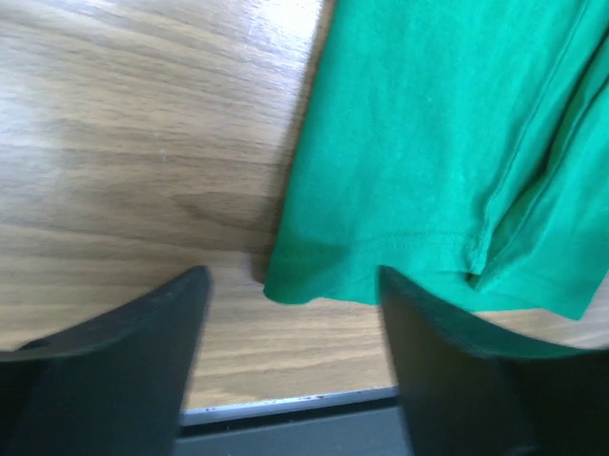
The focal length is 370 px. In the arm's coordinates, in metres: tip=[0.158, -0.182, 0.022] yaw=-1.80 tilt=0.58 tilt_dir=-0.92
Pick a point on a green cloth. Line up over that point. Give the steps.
Green cloth: pixel (451, 165)
Where the gripper would land: (285, 264)
Offset right in the image ~ 0.083 m
Offset up in the image ~ 0.032 m
Image right, in the arm's axes = (cos(yaw), sin(yaw)) = (cos(-1.80), sin(-1.80)) = (-0.227, -0.974)
Image up, in the arm's axes = (-sin(yaw), cos(yaw)) = (0.974, -0.227)
Move = offset right * image right + offset up * image up = 0.083 * (-0.227, -0.974) + 0.032 * (0.974, -0.227) = (0.012, -0.088) m
New position = tip + move = (0.158, -0.182) + (0.012, -0.088) = (0.170, -0.270) m
Distance to move = sqrt(0.012**2 + (-0.088)**2) = 0.089 m
Lined up already (within 0.02 m)? 0.089 >= 0.02, so no
